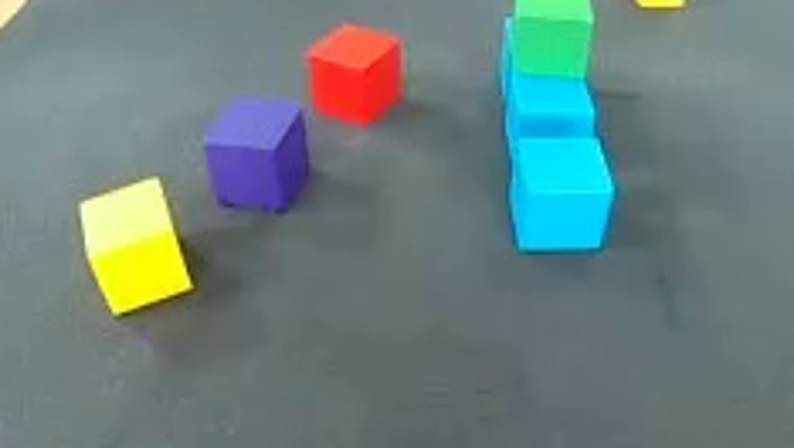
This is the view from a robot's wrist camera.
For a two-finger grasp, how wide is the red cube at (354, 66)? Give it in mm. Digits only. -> 40
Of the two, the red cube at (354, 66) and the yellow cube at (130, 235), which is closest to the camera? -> yellow cube
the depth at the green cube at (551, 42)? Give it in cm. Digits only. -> 27.0
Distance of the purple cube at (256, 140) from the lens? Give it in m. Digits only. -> 0.244
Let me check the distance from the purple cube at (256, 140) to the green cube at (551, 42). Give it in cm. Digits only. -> 11.9
